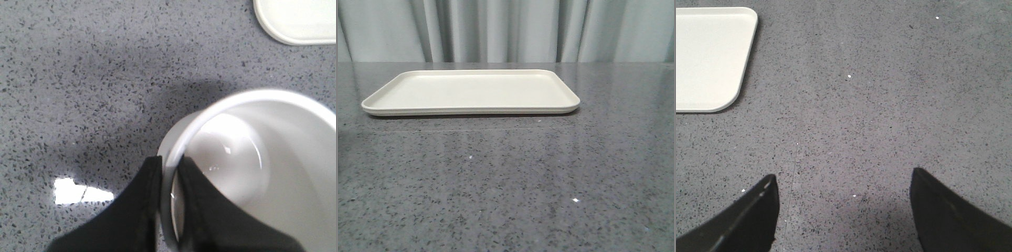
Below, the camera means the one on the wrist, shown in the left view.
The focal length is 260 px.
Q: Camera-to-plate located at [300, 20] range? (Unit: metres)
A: 0.21 m
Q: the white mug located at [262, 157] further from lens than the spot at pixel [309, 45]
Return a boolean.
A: false
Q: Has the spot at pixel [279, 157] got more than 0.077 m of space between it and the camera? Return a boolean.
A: true
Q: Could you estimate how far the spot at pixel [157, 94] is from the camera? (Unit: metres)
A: 0.19 m
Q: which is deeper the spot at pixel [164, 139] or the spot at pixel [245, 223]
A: the spot at pixel [164, 139]
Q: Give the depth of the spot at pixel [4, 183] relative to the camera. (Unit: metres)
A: 0.18 m
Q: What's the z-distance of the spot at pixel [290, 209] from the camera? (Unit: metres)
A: 0.15 m
